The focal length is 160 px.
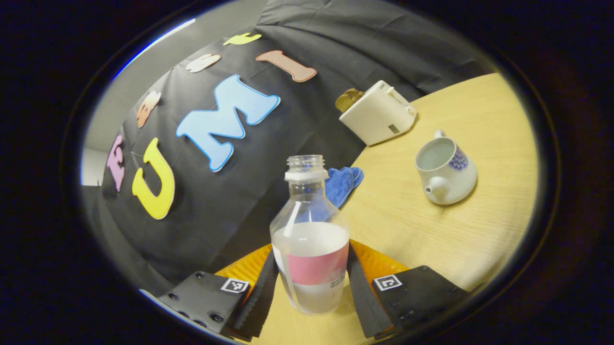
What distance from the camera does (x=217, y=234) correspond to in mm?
491

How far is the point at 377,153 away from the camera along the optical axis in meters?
0.46

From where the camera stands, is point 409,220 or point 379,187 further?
point 379,187

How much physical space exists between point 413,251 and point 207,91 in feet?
2.75

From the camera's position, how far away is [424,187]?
15.3cm

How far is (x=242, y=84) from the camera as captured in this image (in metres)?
0.49

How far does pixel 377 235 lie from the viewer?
223 millimetres

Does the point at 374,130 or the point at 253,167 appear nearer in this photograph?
the point at 374,130

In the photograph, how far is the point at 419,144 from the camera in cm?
28.4

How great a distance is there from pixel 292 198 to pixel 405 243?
7.06 inches

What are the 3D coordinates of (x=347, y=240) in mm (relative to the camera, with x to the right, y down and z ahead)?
(30, 54, 100)

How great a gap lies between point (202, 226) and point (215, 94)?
2.036ft

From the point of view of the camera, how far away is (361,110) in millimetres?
387

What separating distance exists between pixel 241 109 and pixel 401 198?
1.925ft

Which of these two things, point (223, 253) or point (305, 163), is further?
point (223, 253)

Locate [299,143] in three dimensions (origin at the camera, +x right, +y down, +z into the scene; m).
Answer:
(-0.025, -0.127, 0.530)

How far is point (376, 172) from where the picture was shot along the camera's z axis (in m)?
0.39
